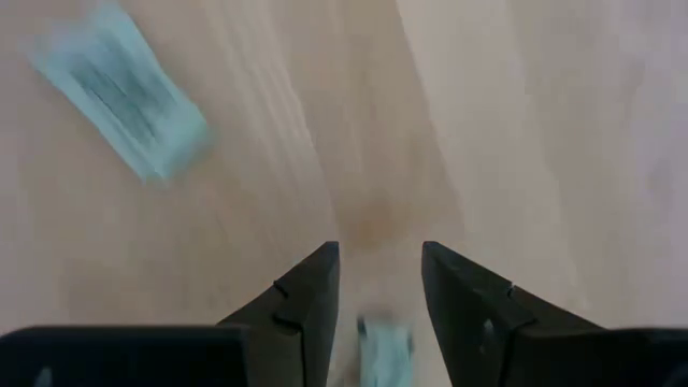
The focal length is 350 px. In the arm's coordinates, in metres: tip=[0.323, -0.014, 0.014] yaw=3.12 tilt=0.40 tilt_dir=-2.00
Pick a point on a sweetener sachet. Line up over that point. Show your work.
Sweetener sachet: at (384, 345)
Going straight down, the gripper lands at: (363, 244)
Gap right in the image: about 0.008 m
Gap up in the image: about -0.038 m
Image right, in the arm's axes = (cos(yaw), sin(yaw)) = (cos(3.12), sin(3.12)) = (-1.000, 0.022)
Image up, in the arm's axes = (-sin(yaw), cos(yaw)) = (-0.022, -1.000)
Move = gap right * image right + gap up * image up = 0.008 * (-1.000, 0.022) + (-0.038) * (-0.022, -1.000) = (-0.007, 0.038) m
Target = tip + move = (0.323, -0.014) + (-0.007, 0.038) = (0.316, 0.024) m
Distance to move = sqrt((-0.007)^2 + 0.038^2) = 0.039 m
Lined up before moving (within 0.02 m)? 0.039 >= 0.02, so no
